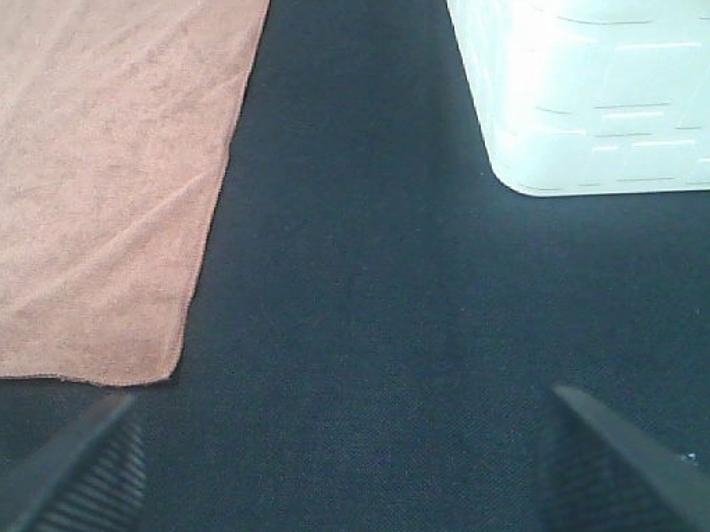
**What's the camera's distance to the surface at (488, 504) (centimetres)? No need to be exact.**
Approximately 35 cm

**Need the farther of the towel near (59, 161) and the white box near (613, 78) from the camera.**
The towel

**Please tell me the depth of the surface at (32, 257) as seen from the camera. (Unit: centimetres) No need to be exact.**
Approximately 43 cm

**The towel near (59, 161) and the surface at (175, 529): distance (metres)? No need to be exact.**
Approximately 0.28 m

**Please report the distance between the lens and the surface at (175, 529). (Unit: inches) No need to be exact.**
Approximately 13 in

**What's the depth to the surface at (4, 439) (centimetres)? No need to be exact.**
Approximately 36 cm

